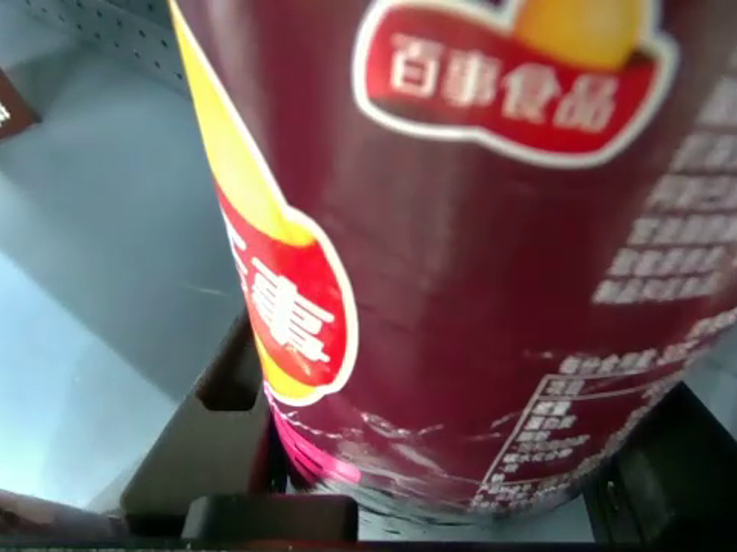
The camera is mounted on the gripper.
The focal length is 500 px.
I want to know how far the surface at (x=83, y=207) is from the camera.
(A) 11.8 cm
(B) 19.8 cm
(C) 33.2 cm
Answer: C
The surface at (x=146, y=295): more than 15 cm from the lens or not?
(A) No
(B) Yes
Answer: B
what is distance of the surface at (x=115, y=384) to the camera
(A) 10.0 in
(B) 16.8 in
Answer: A
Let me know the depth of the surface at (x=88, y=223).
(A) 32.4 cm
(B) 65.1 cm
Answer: A
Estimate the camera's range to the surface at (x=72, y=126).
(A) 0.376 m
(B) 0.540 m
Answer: A
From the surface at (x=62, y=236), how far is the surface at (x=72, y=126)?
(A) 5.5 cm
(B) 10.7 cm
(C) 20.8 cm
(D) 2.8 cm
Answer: B
